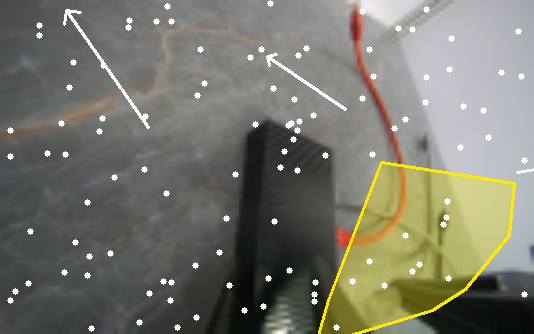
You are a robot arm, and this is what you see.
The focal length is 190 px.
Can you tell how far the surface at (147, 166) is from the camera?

9.8 centimeters

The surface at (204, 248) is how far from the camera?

10.5 centimeters

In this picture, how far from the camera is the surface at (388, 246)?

22.4 centimeters

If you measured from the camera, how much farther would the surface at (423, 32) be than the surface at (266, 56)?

35.4 centimeters

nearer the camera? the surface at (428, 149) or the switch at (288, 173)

the switch at (288, 173)

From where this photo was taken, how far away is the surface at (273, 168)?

11.2 centimeters

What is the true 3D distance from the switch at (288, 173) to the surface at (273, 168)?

1.2 centimeters

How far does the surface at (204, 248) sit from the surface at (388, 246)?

22.0 centimeters

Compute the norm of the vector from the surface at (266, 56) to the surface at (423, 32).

61.6 centimeters

